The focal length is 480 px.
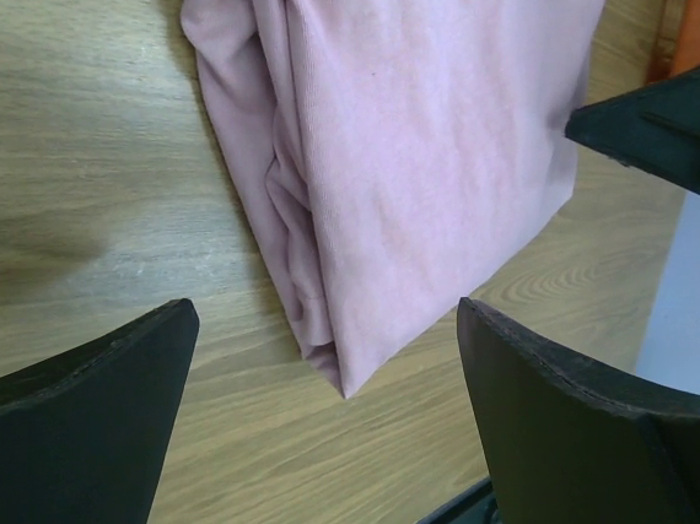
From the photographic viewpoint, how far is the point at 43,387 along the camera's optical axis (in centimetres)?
8.1

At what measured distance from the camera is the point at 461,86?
22.5 cm

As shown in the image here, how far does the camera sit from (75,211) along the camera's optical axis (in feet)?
0.522

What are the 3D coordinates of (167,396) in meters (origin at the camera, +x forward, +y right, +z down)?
(0.126, -0.048, 0.035)

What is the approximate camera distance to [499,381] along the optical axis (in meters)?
0.112

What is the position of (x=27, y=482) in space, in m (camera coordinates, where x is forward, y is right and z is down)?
(0.071, -0.048, 0.033)

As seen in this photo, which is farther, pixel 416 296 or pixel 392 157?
pixel 416 296

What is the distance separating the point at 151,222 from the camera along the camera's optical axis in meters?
0.177

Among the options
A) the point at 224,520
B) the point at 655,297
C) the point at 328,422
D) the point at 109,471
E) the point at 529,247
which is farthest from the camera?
the point at 655,297

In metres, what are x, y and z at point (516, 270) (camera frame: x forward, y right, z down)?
(0.375, 0.129, 0.007)

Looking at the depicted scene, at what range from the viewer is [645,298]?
0.633m

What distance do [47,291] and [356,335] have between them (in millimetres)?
120

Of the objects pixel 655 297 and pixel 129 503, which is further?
pixel 655 297

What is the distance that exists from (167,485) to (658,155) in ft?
0.916

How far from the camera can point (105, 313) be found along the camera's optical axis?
174mm

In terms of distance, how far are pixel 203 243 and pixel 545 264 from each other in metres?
0.310

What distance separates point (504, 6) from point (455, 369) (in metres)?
0.237

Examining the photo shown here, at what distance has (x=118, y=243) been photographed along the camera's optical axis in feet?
0.560

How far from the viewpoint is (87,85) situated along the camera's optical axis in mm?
152

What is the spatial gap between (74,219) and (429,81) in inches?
5.90

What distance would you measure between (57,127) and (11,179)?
2.1cm

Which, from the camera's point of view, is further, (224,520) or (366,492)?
(366,492)

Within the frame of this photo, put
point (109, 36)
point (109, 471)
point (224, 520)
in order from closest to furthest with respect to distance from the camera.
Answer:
point (109, 471), point (109, 36), point (224, 520)
